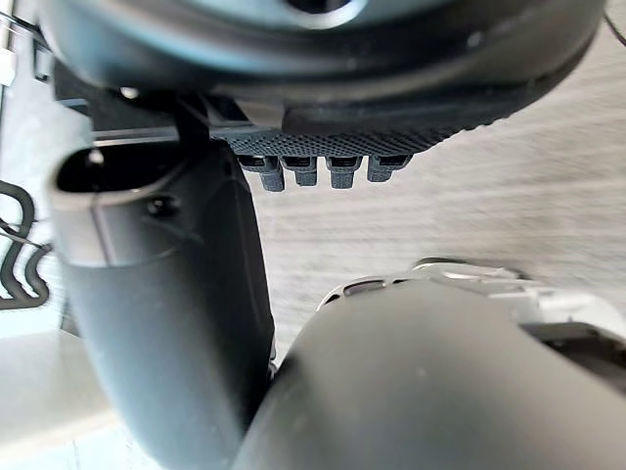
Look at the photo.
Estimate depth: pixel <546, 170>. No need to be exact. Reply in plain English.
Depth: 0.53 m.
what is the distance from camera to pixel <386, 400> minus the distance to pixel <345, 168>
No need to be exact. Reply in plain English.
Looks like -0.06 m.
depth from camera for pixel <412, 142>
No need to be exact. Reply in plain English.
The camera is 0.08 m from pixel <412, 142>.
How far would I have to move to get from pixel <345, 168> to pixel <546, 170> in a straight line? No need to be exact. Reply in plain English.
About 0.58 m, straight-line.
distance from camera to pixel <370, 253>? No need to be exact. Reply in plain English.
0.73 m, roughly.
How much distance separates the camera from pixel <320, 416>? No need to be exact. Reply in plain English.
The depth is 0.06 m.
